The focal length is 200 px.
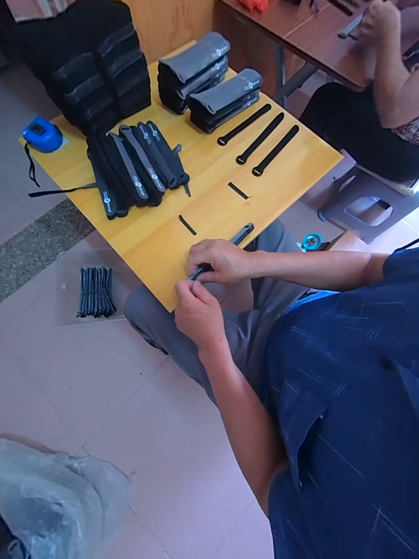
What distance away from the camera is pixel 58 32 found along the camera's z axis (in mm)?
353

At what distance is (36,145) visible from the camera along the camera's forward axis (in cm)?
47.1

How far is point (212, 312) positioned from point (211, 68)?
628 millimetres

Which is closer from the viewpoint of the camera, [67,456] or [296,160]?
[296,160]

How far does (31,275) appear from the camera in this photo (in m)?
0.901

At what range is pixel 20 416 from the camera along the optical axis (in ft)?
2.513

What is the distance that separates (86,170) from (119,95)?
7.30 inches

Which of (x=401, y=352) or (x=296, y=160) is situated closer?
(x=401, y=352)

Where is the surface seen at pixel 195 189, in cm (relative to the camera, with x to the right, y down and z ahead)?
(-3.3, -21.8, 47.4)

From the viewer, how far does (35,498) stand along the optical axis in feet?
2.002

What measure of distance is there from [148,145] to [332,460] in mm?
633

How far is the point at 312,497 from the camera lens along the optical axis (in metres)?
0.194

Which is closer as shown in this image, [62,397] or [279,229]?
[279,229]

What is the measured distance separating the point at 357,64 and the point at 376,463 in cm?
91.5

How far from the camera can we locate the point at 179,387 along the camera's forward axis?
834mm

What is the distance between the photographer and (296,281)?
1.261ft

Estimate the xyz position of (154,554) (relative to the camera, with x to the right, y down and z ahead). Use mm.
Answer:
(-253, 1256, 894)

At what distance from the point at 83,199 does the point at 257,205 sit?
1.351ft

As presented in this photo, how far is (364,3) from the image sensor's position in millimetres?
634

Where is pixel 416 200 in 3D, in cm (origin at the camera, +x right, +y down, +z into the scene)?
(83.8, -31.8, 79.3)

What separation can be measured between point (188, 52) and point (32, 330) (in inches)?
43.88

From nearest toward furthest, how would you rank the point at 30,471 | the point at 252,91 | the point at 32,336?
the point at 252,91
the point at 30,471
the point at 32,336

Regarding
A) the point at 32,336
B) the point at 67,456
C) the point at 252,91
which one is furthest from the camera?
the point at 32,336
